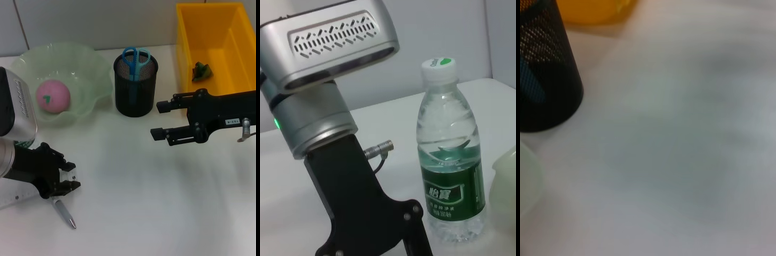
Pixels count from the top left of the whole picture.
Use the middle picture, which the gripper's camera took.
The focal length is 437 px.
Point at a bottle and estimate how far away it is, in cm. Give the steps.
Location: (451, 160)
Opposite edges: (440, 58), (458, 242)
Size in the image = √((458 − 440)² + (242 − 58)²) = 185 px
Physical size ≈ 17.9 cm
Depth = focal length × physical size / size in the image = 437 × 17.9 / 185 = 42.3 cm
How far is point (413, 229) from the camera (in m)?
0.342
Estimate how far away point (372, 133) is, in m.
0.704
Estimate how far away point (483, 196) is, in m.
0.428
